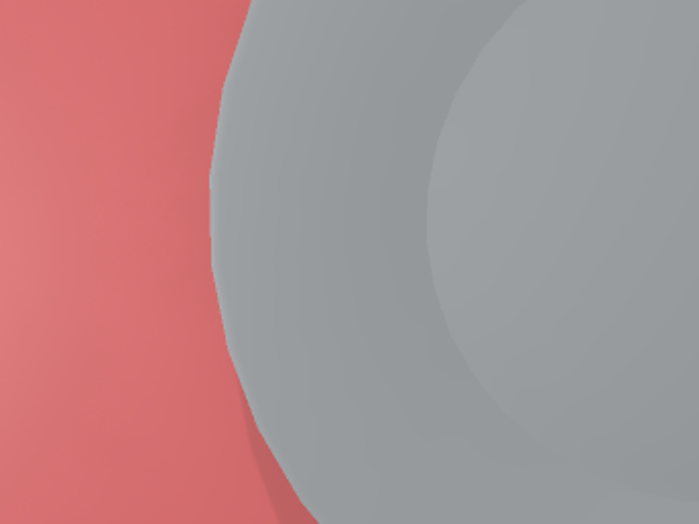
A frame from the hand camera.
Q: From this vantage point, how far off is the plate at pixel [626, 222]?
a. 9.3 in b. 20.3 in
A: a
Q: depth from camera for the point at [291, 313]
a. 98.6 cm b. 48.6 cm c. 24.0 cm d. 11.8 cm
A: c
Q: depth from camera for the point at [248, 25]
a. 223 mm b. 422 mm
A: a
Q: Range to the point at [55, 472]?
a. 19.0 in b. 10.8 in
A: b
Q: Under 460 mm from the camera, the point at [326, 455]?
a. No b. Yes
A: b
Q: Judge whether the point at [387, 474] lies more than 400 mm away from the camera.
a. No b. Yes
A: a
